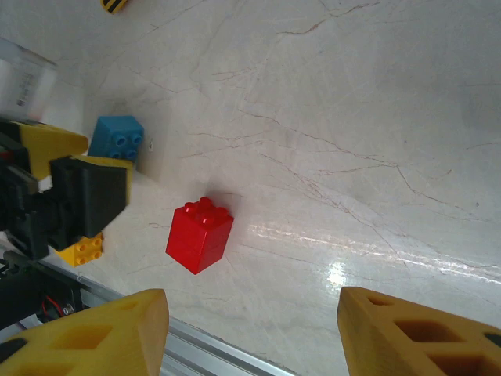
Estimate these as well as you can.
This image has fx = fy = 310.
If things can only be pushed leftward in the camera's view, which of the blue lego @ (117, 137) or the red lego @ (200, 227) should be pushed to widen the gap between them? The blue lego
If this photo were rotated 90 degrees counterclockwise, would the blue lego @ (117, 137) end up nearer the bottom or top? Bottom
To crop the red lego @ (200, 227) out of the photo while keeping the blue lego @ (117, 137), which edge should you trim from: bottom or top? Bottom
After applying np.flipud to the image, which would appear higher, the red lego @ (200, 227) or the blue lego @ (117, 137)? The red lego
